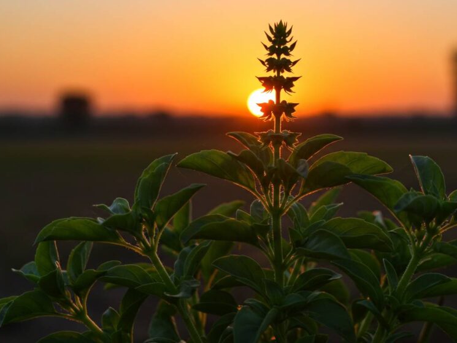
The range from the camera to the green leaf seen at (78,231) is 25.3 inches.
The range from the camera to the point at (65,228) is 25.2 inches.
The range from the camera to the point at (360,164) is 25.6 inches.
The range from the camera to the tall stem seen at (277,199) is 25.0 inches.
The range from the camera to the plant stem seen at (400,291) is 26.1 inches.
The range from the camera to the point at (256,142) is 25.3 inches.
